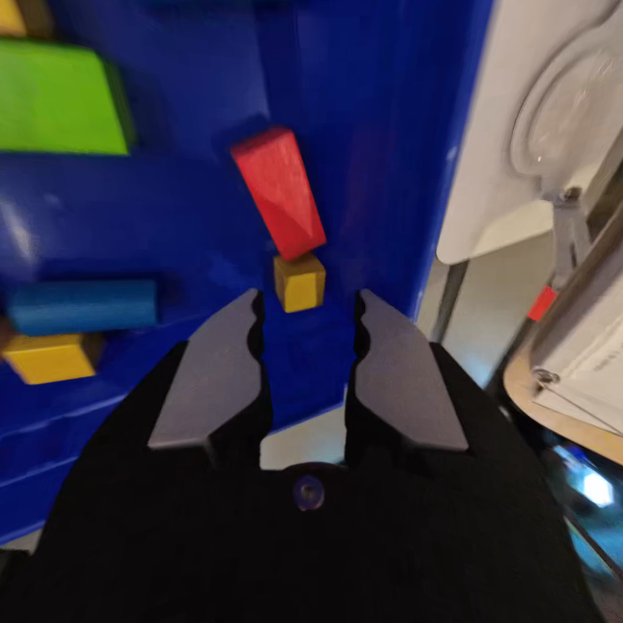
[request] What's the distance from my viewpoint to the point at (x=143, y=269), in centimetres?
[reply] 16.5 cm or so.
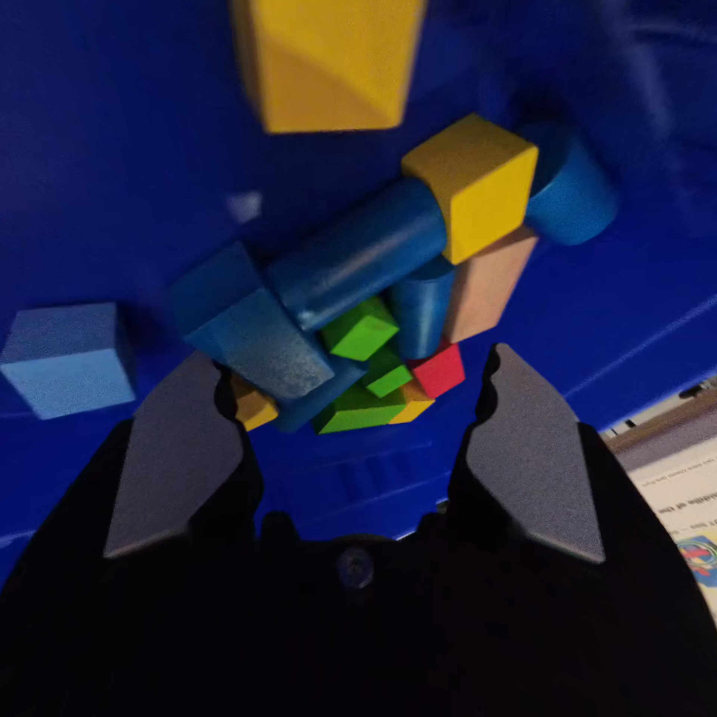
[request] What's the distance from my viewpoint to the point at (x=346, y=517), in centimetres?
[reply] 18.4 cm or so.
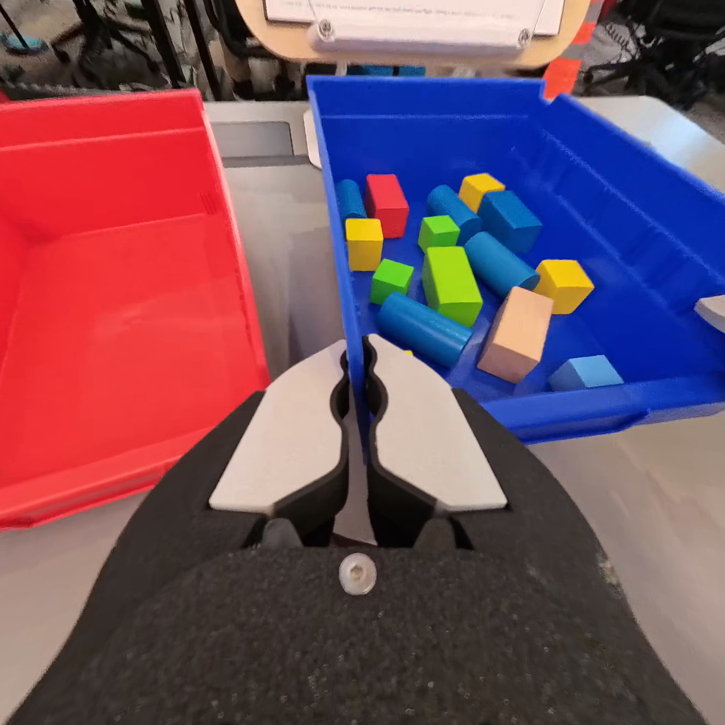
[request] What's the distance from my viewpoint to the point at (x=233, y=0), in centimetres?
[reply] 114.0 cm or so.
